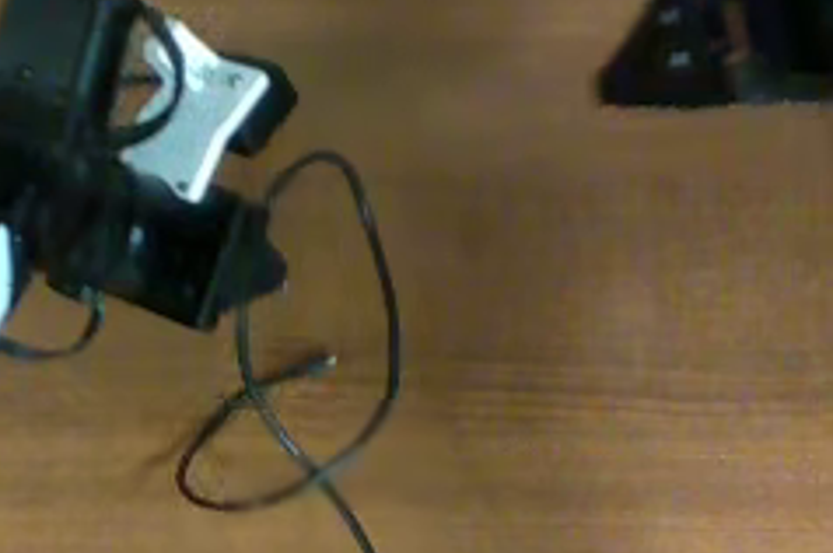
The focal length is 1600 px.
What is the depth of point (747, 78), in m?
0.816
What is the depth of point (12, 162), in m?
0.589
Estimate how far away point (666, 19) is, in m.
0.728
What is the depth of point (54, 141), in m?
0.601
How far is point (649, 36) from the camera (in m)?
0.735
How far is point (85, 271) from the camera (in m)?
0.704
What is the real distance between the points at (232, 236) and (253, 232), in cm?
1.3
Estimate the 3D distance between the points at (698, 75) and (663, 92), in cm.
2.9
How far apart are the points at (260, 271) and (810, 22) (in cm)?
28.5
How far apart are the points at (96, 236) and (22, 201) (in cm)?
11.3
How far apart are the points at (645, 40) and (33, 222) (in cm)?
31.4
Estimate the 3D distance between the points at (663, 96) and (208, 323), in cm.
23.3
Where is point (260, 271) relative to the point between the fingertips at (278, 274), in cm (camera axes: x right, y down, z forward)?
-0.9, -0.1, -1.0
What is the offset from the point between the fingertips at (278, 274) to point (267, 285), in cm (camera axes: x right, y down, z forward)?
-0.6, 0.6, -1.2
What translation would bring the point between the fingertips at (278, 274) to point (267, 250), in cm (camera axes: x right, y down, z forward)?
-0.6, -1.1, -2.4
